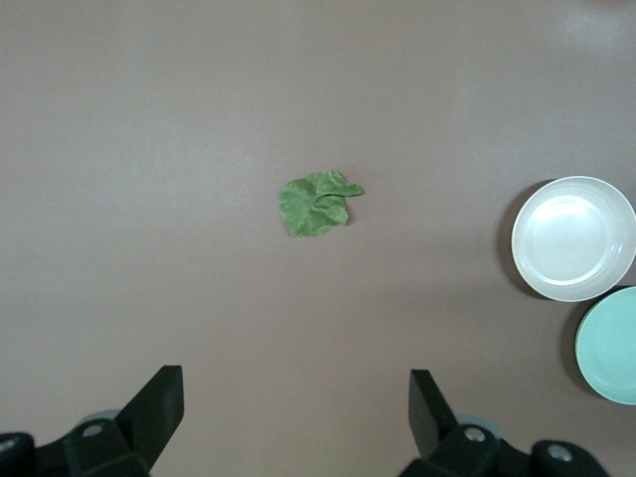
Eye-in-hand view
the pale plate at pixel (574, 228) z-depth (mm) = 615
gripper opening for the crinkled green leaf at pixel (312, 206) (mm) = 92
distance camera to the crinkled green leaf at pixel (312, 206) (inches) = 24.1
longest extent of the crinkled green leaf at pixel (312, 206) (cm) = 13.7
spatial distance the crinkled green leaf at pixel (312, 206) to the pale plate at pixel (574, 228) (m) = 0.424
